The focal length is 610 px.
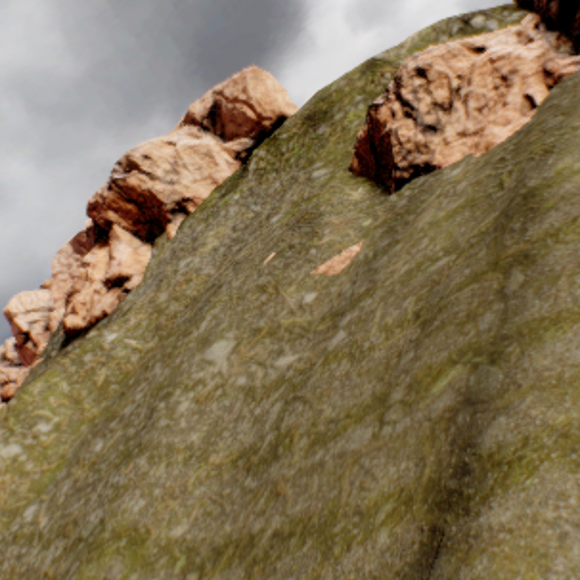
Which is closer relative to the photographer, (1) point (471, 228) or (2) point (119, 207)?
(1) point (471, 228)

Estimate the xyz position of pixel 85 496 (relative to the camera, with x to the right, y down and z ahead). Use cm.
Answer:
(-840, 820, 2640)

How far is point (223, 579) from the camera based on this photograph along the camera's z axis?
51.0ft

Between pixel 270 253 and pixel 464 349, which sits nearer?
pixel 464 349

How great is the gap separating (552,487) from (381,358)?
899 cm

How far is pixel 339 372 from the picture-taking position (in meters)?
19.4

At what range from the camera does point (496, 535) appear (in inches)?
344

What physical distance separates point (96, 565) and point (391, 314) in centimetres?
1215

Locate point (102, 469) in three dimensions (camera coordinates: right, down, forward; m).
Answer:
(-8.01, 7.41, 27.33)

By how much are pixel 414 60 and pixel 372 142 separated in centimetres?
549

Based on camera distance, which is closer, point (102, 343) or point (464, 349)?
point (464, 349)

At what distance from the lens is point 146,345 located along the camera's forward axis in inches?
1562

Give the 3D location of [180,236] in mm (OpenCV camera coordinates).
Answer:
(-10801, -5592, 60064)

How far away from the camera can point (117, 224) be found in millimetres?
66804

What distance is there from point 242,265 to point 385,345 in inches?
827

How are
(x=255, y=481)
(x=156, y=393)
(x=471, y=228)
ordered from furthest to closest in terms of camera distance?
(x=156, y=393) > (x=471, y=228) > (x=255, y=481)

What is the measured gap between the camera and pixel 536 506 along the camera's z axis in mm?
8524

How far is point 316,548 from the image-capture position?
1298 cm

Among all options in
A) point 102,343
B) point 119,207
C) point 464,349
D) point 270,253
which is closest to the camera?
point 464,349

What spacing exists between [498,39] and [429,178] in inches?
389

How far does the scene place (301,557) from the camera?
1320 cm

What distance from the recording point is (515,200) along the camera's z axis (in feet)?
56.4

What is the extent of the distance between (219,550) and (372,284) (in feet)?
34.5
